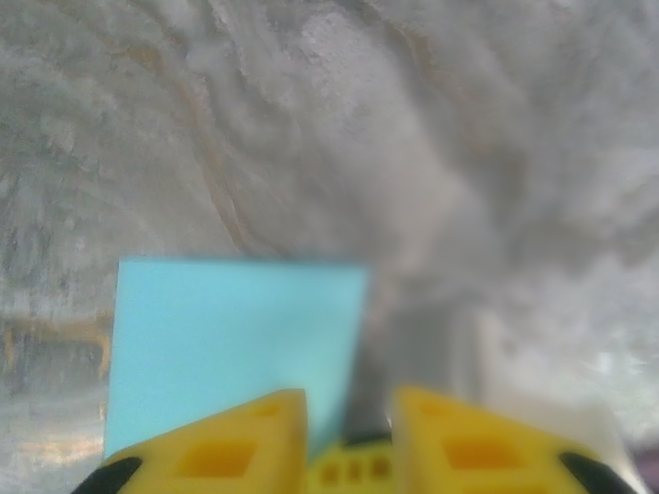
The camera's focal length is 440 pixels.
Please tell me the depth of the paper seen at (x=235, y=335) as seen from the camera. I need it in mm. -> About 168 millimetres.
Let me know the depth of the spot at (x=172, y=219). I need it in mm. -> About 148 millimetres.
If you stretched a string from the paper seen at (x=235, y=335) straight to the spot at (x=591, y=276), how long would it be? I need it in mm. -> About 289 millimetres.
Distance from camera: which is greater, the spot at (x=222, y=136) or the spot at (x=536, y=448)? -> The spot at (x=222, y=136).
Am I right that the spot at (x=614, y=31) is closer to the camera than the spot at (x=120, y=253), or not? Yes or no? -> No.
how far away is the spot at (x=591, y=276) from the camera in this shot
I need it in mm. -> About 332 millimetres.
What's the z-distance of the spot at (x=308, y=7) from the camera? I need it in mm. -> About 163 millimetres.
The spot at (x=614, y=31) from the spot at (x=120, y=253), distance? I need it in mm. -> About 339 millimetres.
